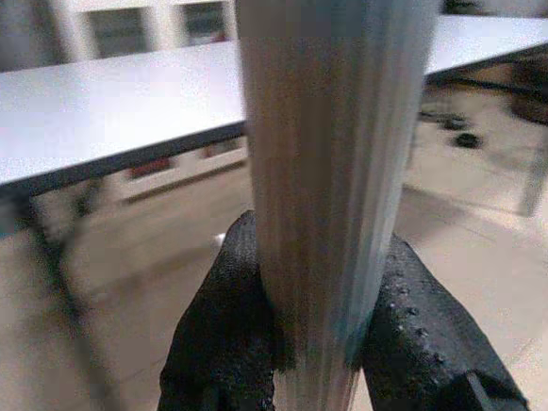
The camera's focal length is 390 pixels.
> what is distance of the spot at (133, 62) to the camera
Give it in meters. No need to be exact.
About 0.86 m
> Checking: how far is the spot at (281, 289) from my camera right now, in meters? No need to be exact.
About 0.06 m
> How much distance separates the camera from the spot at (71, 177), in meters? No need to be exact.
About 0.43 m
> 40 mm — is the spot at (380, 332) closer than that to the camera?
No
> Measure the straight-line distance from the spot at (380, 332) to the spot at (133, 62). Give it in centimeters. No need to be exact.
About 93 cm
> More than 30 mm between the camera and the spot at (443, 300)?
Yes
